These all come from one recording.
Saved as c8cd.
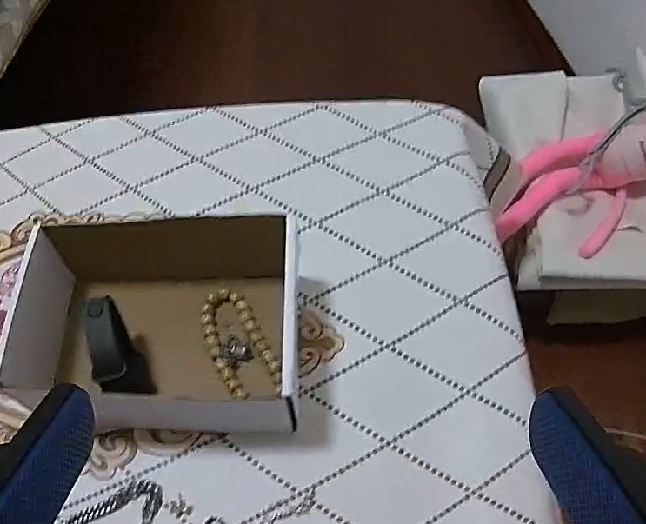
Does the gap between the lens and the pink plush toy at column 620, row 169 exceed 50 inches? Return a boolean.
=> False
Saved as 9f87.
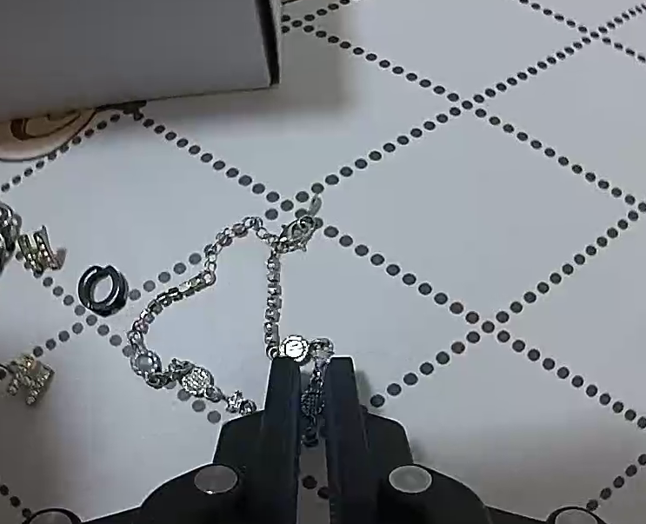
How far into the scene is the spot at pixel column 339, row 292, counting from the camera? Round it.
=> Around 5 inches.
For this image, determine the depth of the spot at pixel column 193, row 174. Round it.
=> Around 6 inches.
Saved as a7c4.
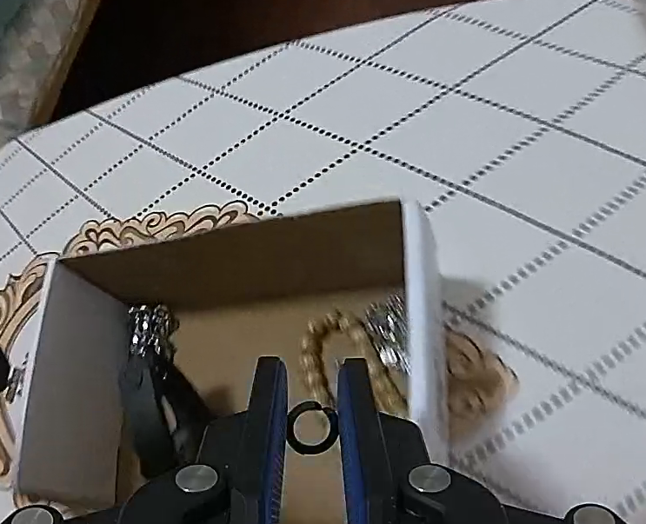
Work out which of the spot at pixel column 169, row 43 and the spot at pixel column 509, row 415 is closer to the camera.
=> The spot at pixel column 509, row 415.
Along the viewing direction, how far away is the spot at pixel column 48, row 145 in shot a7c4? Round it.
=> Around 16 inches.
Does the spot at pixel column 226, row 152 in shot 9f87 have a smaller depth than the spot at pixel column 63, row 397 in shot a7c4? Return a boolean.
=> True
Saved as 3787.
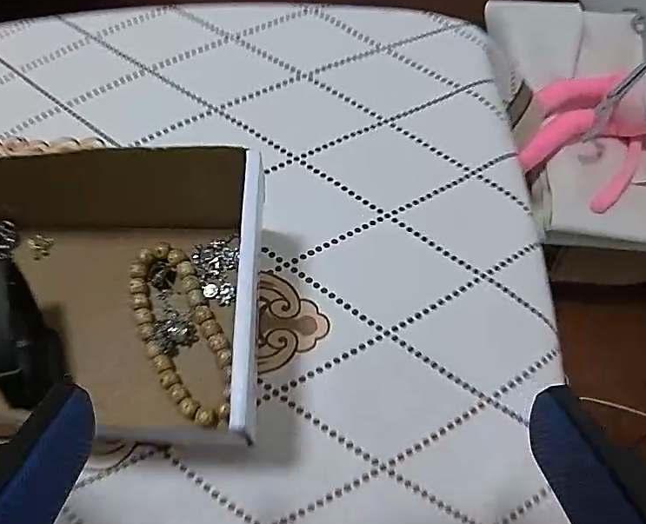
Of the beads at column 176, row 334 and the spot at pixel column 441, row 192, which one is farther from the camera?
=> The spot at pixel column 441, row 192.
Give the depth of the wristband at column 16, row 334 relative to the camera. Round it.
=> Around 8 inches.
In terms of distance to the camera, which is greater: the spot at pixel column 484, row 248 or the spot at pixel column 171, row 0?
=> The spot at pixel column 171, row 0.
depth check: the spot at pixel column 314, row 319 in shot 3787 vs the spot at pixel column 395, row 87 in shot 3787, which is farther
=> The spot at pixel column 395, row 87 in shot 3787.
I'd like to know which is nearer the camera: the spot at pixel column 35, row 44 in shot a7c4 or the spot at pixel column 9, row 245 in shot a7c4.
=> The spot at pixel column 9, row 245 in shot a7c4.
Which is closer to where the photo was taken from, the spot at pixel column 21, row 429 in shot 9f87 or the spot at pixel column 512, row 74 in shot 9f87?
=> The spot at pixel column 21, row 429 in shot 9f87.
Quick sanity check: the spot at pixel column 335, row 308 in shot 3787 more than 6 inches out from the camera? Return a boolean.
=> True
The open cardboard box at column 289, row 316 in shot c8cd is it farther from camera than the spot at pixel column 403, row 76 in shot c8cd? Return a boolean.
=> False
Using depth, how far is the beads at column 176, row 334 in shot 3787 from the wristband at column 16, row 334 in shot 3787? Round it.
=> Around 3 inches.
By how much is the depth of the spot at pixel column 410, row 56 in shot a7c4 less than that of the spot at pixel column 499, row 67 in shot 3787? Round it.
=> 3 inches.
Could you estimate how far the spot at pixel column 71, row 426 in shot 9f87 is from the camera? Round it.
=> Around 5 inches.
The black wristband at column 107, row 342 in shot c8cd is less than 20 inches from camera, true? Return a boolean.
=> True
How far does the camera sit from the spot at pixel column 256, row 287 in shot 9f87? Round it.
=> Around 6 inches.
